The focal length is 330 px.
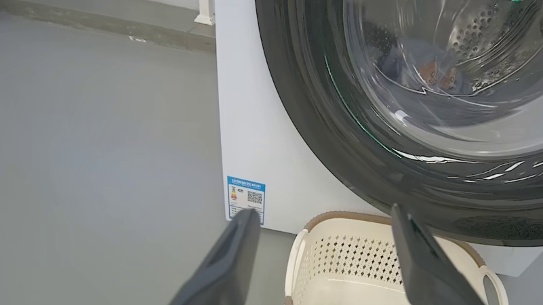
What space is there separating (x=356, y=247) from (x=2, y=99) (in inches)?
35.08

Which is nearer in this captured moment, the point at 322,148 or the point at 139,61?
the point at 322,148

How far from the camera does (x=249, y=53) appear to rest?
0.432 meters

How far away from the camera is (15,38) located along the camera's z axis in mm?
1126

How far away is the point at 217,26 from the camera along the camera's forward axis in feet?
1.418

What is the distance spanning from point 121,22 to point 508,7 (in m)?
1.119

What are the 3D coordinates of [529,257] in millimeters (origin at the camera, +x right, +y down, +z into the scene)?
(456, 190, 515)

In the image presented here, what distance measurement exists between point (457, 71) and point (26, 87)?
1.000 metres

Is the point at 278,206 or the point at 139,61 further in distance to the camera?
the point at 139,61

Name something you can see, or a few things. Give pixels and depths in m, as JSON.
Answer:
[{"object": "clothes", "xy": [434, 70], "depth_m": 0.401}]

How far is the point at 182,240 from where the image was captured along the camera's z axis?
617mm

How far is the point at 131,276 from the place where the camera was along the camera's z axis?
0.561 m

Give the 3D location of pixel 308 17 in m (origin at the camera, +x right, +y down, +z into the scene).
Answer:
(0.039, -0.148, 0.364)

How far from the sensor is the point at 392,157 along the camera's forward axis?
0.415m

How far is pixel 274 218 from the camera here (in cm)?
60.3

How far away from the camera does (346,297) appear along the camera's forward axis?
53.8 centimetres

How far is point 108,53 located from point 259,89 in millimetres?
830

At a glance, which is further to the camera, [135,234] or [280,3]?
[135,234]
